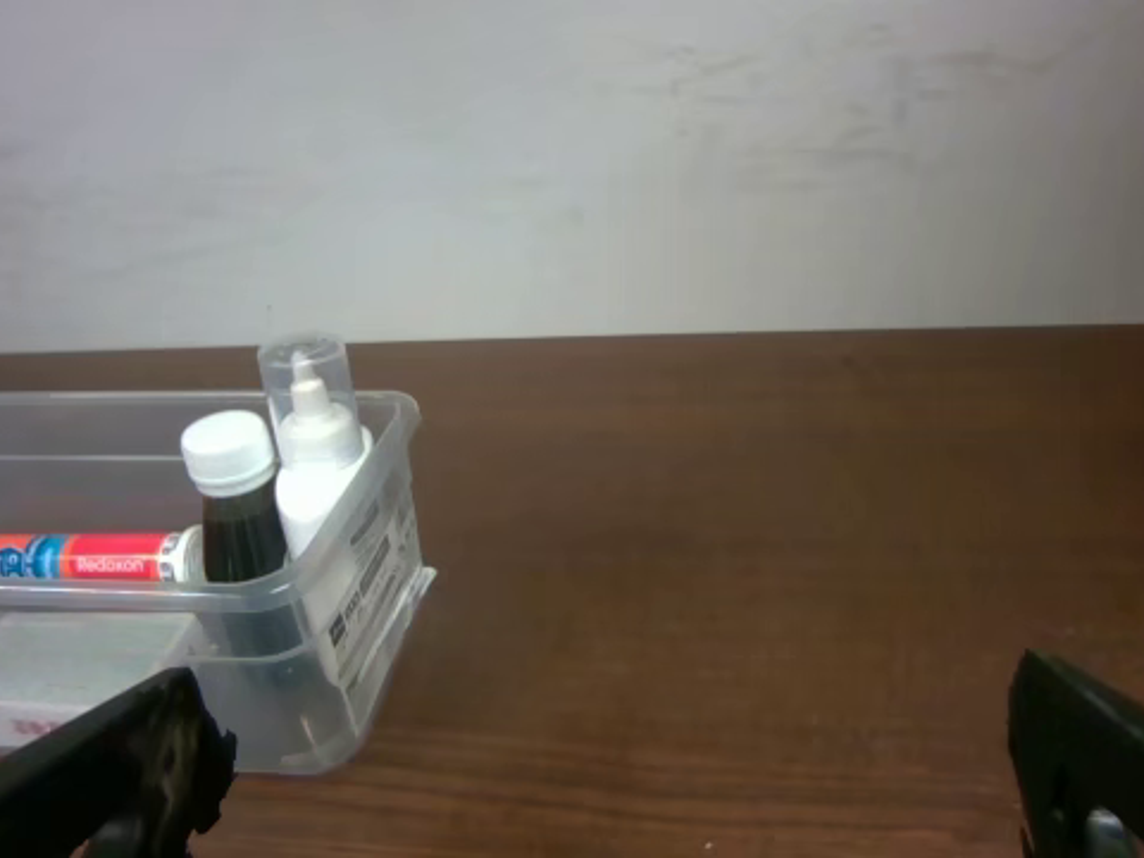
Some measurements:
1. width of the white cap at (227, 439) in cm? Format: JSON
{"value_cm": 2.9}
2. What's the camera depth reading for the white bottle at (322, 437) in cm? Format: JSON
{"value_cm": 27.5}
3. depth from camera for the white cap at (227, 439)
[cm] Format: JSON
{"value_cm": 27.3}
